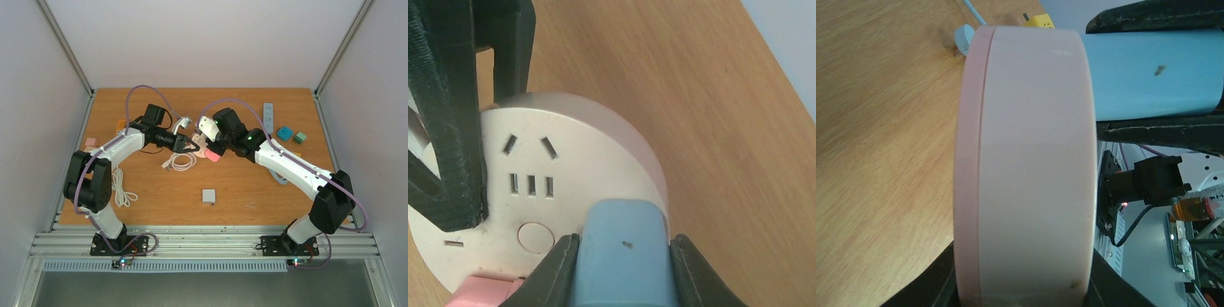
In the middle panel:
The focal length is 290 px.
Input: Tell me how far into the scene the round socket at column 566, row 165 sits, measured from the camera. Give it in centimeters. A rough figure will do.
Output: 9 cm.
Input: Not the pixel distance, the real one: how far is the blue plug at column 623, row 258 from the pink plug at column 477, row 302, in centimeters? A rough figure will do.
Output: 6 cm.
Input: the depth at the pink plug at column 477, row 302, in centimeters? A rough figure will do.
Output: 10 cm.
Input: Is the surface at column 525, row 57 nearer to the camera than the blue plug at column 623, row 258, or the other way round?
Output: The blue plug at column 623, row 258.
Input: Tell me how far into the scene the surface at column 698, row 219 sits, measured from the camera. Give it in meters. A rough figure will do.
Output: 0.33 m.
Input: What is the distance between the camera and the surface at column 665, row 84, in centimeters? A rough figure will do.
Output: 37 cm.
